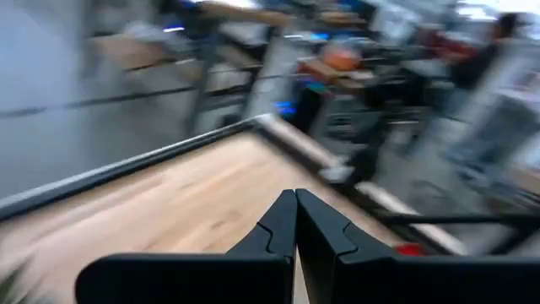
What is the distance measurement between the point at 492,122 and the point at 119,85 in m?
3.44

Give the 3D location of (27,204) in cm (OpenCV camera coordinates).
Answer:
(-38.0, 7.8, 42.0)

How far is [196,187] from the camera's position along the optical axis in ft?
1.97

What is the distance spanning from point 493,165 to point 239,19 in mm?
2466

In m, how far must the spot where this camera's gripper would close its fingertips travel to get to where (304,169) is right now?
0.74

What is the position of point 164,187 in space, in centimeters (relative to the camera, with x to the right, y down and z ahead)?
(-22.2, 6.7, 56.7)

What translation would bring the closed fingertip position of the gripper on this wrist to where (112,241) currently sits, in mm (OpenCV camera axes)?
(-265, 121, 325)

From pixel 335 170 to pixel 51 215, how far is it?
28.13 inches

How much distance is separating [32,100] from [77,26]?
1.58 m

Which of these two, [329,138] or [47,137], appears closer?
[47,137]

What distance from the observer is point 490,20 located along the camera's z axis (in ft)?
8.58

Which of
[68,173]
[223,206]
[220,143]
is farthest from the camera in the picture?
[68,173]

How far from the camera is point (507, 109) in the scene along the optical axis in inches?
98.56

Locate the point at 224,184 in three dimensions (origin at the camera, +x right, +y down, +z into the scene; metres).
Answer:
(-0.111, 0.070, 0.646)

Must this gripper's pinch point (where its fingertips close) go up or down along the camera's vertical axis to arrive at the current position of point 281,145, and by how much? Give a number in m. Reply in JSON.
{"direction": "up", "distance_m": 0.048}

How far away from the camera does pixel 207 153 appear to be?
2.350 ft

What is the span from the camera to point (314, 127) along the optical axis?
262.0 centimetres

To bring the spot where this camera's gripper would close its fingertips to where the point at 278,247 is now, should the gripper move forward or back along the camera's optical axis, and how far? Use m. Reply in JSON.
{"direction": "back", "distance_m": 0.048}

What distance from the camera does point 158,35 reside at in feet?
7.37

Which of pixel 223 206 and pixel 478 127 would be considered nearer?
pixel 223 206

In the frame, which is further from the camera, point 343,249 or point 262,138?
point 262,138

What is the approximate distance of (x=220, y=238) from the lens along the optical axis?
0.52m

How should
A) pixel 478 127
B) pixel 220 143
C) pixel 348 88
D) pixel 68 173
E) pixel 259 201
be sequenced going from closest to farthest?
pixel 259 201 → pixel 220 143 → pixel 68 173 → pixel 348 88 → pixel 478 127

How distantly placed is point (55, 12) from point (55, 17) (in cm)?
14.7

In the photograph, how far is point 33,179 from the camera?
4.515 feet

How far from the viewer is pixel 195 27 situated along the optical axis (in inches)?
94.36

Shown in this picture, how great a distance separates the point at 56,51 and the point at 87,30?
26.18 inches
